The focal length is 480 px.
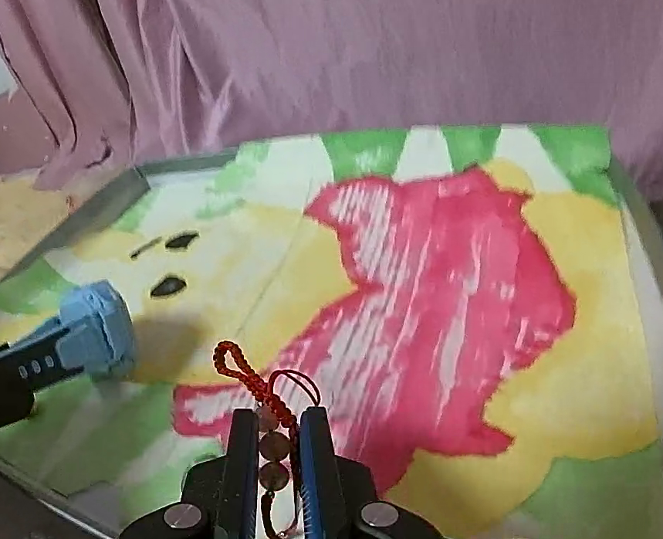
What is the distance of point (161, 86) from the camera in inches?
34.44

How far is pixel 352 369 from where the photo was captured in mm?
188

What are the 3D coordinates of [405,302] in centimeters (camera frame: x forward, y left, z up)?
(21.7, -3.4, -1.5)

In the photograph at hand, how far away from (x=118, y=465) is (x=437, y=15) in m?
0.848

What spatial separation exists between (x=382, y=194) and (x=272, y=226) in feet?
0.226

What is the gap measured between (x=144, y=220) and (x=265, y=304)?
15.0cm

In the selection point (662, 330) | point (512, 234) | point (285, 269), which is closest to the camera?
point (662, 330)

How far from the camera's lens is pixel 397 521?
7.5 cm

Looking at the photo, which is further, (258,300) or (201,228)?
(201,228)

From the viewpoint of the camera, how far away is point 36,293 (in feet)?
0.870

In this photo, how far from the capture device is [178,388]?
195 millimetres

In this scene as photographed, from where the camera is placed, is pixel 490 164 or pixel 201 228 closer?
pixel 490 164

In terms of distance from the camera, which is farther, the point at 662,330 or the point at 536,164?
the point at 536,164

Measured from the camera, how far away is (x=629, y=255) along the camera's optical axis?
20.0cm

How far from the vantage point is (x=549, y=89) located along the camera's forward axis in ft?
2.506

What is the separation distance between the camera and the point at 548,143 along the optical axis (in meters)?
0.248

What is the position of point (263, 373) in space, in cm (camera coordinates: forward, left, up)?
(19.4, 2.8, -4.3)

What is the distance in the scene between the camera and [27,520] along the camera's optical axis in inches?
5.78

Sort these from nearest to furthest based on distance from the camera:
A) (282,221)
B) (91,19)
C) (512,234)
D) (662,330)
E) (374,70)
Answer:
(662,330) < (512,234) < (282,221) < (374,70) < (91,19)

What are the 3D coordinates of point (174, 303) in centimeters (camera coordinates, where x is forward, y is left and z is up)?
(24.5, 8.4, -1.8)

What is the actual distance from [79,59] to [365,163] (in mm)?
1355

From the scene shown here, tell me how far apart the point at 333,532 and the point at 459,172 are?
22.8 cm

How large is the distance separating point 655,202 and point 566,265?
2.987 feet
